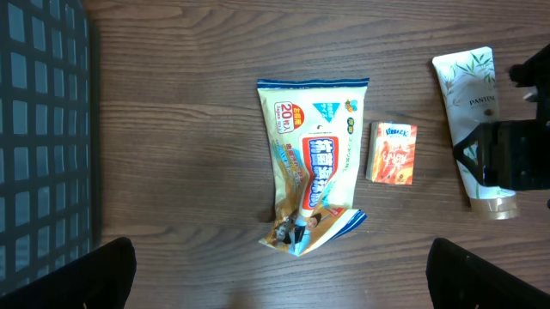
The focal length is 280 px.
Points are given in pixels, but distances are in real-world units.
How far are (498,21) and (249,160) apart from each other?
14.76 inches

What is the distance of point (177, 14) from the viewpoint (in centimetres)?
35.3

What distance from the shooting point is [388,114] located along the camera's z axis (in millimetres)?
365

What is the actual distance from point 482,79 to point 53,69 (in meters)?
0.468

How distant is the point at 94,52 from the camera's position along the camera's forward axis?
0.338m

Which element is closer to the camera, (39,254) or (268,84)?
(39,254)

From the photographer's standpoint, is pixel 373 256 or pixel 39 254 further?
pixel 373 256

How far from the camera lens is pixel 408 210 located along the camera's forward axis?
37.2 cm

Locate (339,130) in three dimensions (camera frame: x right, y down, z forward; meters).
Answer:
(0.075, -0.028, 0.326)

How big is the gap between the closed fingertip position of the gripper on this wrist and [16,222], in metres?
0.234

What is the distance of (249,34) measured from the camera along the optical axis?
356 millimetres

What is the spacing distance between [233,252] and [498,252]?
362mm

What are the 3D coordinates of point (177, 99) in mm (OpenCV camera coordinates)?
(-126, -72, 358)

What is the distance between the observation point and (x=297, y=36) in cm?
35.8

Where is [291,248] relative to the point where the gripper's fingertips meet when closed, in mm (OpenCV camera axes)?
(19, 73, 224)

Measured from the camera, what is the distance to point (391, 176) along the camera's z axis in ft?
1.123

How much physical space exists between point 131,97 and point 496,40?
1.582 feet

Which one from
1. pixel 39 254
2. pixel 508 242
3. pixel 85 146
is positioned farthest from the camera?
pixel 508 242

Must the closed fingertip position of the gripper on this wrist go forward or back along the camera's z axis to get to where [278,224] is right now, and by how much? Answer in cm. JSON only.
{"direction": "forward", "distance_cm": 24.2}

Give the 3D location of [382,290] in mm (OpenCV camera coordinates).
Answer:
(146, 185, 378)

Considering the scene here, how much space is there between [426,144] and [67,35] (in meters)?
0.433

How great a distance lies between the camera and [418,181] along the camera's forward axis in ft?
1.216

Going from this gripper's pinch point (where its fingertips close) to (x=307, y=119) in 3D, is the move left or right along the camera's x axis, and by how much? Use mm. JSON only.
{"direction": "right", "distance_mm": 37}

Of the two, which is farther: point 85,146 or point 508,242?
point 508,242

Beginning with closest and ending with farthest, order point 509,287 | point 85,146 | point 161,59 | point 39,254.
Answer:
1. point 509,287
2. point 39,254
3. point 85,146
4. point 161,59

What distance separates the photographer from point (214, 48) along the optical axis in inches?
14.01

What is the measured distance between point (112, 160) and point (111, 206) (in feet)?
0.196
